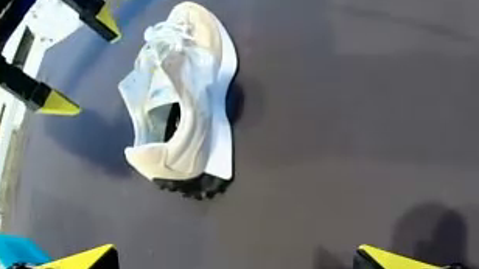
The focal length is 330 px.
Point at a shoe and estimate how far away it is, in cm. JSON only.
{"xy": [173, 92], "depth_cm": 37.6}
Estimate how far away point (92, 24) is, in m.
0.296
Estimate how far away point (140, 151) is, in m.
0.329
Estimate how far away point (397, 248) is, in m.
0.263
